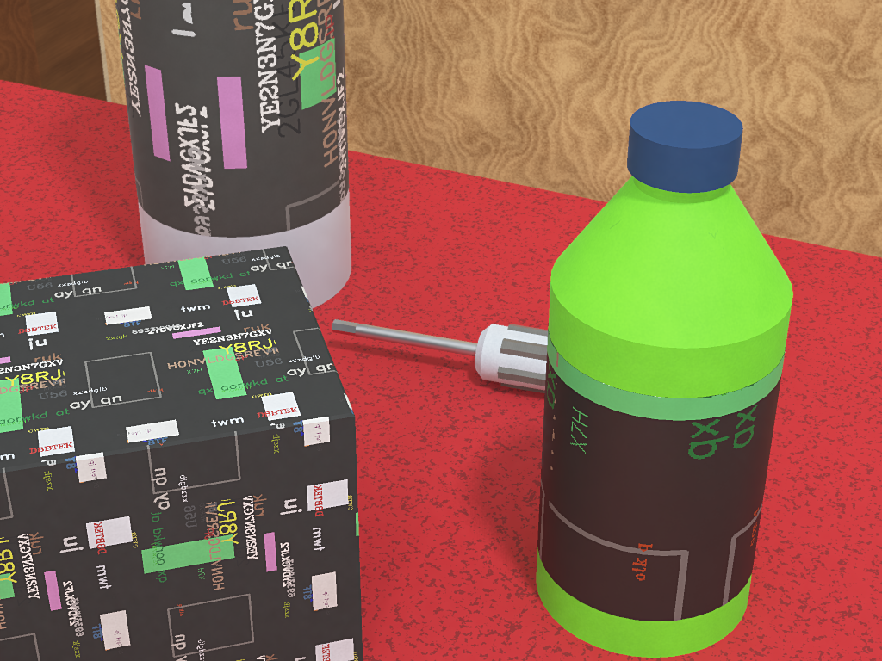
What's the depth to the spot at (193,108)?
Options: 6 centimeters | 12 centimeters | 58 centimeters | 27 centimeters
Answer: 58 centimeters
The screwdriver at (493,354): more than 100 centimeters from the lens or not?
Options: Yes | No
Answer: No
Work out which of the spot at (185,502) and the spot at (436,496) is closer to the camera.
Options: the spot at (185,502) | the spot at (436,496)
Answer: the spot at (185,502)
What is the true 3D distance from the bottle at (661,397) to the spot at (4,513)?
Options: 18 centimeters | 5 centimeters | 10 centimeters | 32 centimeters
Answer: 18 centimeters
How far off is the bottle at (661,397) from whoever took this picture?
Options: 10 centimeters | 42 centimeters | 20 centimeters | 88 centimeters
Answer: 42 centimeters
